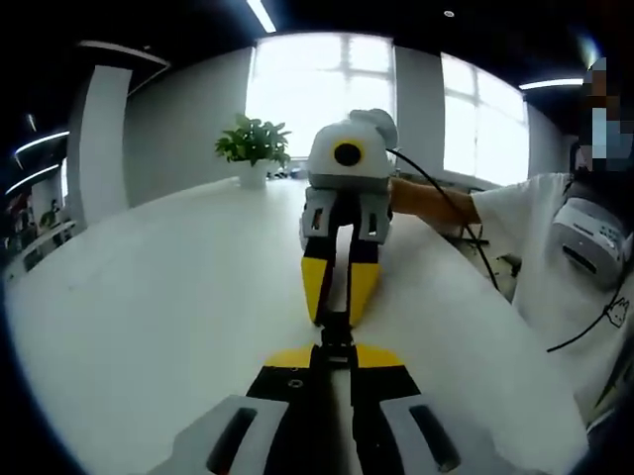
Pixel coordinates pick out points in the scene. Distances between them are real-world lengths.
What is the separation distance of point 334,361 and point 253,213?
0.386m

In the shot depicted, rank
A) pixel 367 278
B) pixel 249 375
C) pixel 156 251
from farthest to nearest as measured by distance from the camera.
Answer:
pixel 156 251
pixel 367 278
pixel 249 375

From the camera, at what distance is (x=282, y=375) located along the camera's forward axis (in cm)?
7.5

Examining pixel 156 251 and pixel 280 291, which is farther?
pixel 156 251

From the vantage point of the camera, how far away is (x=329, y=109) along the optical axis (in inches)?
78.94

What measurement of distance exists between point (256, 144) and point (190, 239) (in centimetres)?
70.0

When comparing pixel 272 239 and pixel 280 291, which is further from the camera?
pixel 272 239

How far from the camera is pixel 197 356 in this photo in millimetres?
104

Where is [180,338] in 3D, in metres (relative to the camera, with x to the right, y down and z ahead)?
(-0.105, 0.065, 0.114)

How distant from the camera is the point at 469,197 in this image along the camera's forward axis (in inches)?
11.37

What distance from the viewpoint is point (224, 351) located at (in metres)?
0.113

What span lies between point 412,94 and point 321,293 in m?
2.708

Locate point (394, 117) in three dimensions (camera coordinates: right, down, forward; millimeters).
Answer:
(787, -1520, 1986)

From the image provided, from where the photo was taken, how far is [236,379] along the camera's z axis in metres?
0.096

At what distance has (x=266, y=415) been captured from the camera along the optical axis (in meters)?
0.049

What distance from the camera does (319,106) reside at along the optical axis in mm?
1988

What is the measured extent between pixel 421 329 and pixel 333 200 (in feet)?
0.442

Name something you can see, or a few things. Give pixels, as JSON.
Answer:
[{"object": "bright windows", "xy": [322, 94]}]
